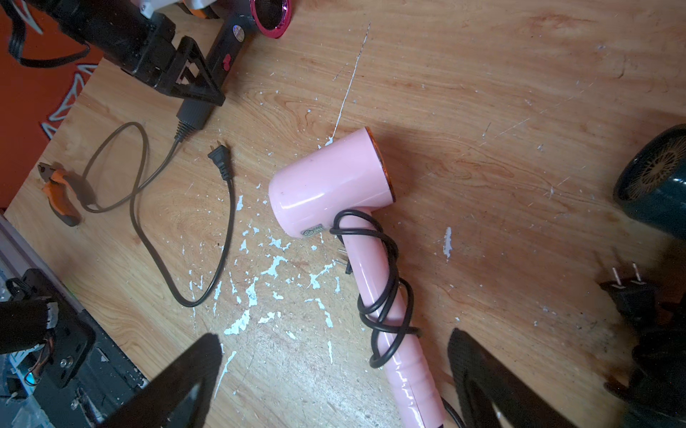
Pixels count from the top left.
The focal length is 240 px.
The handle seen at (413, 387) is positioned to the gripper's right.
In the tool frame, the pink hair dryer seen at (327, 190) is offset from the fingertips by 0.9 centimetres to the left, 0.5 centimetres up and 13.7 centimetres forward.
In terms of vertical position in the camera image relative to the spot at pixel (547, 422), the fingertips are further up.
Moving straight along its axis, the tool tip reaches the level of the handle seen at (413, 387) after 4.2 centimetres.
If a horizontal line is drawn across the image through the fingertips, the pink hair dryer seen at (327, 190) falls above it.
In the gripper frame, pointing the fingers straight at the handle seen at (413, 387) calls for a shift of 5.7 centimetres to the right and 10.2 centimetres down.
